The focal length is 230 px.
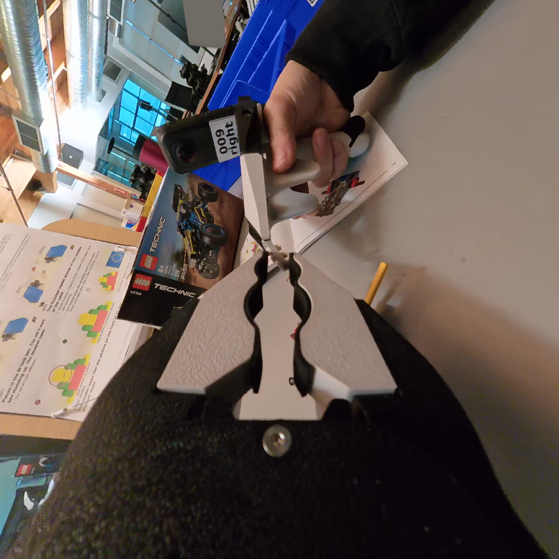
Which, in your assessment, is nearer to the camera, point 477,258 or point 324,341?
point 324,341

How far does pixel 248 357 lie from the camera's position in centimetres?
7.2

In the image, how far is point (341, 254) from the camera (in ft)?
0.707

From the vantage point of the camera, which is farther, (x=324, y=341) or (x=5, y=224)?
(x=5, y=224)

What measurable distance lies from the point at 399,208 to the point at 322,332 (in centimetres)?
14.6

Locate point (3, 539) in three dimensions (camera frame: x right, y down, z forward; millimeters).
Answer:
(-1666, 1569, 1418)

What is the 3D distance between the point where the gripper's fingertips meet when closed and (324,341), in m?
0.084

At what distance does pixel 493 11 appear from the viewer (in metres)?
0.168

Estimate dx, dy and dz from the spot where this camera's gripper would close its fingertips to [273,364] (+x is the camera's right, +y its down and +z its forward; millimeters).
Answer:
(-7, 104, 94)

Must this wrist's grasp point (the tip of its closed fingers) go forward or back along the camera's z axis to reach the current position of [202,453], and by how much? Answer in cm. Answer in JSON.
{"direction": "back", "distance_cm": 10.5}

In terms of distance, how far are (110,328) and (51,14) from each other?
251.33 inches

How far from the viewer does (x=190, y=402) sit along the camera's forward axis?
6.1 cm

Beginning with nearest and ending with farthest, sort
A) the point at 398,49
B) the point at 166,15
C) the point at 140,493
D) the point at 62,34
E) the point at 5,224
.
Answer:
the point at 140,493 → the point at 398,49 → the point at 5,224 → the point at 166,15 → the point at 62,34

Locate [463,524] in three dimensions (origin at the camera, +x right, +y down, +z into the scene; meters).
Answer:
(0.031, 0.041, 0.040)

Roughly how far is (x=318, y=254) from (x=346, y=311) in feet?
0.514

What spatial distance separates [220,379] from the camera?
6.6 cm

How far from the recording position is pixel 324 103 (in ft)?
0.698

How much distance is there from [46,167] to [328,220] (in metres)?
6.715

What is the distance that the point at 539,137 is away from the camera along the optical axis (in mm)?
126

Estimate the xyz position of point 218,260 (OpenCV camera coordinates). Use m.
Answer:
(-0.103, -0.033, 0.397)

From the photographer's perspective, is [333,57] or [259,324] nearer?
[333,57]

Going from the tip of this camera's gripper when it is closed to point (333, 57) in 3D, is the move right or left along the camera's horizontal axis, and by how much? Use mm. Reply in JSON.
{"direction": "right", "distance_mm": 45}

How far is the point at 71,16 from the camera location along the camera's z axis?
151.70 inches

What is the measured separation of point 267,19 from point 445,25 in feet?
1.263

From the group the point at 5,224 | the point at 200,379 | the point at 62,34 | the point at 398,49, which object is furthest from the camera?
the point at 62,34

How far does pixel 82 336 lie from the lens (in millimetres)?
376
